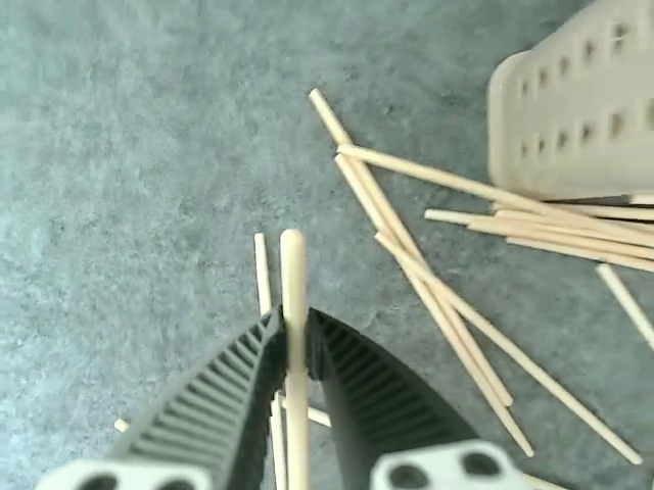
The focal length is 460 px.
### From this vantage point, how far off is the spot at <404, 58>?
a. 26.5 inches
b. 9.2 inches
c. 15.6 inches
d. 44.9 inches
b.

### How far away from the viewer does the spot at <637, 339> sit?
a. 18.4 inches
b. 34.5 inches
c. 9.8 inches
c.

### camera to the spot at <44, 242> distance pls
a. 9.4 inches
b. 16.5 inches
a.

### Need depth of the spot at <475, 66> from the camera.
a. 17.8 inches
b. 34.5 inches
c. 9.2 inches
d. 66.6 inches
c.

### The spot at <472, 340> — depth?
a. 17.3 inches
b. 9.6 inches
b.

